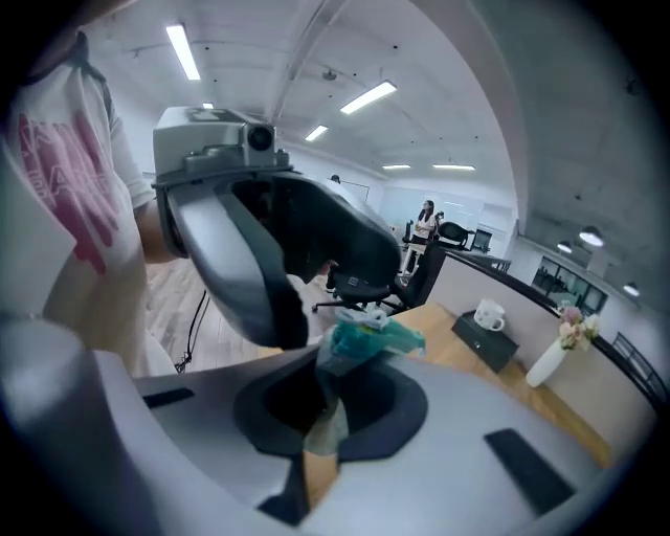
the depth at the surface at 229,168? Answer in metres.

0.10 meters.

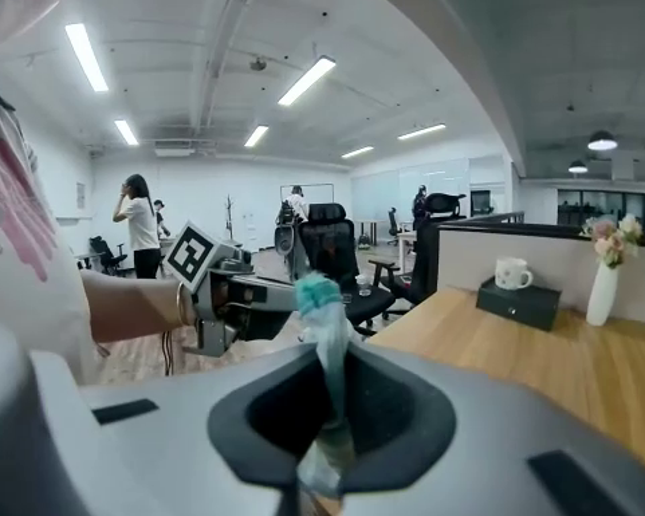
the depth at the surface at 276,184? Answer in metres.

5.48 meters.

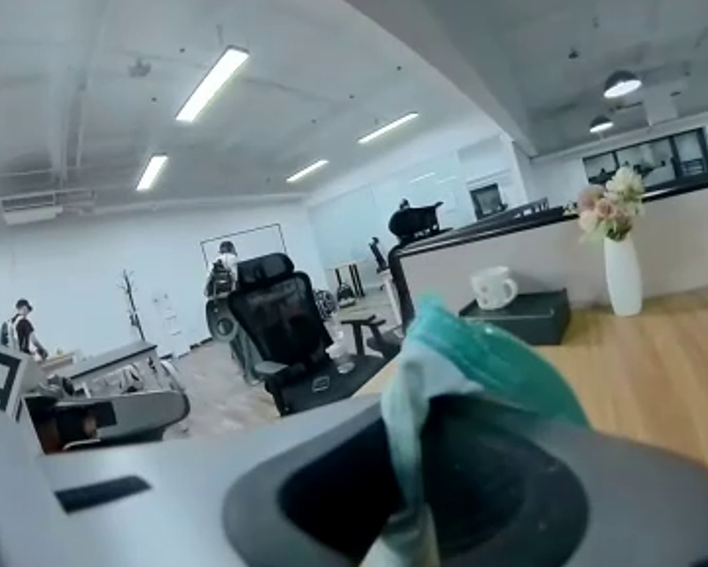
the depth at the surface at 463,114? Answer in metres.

4.55 meters.

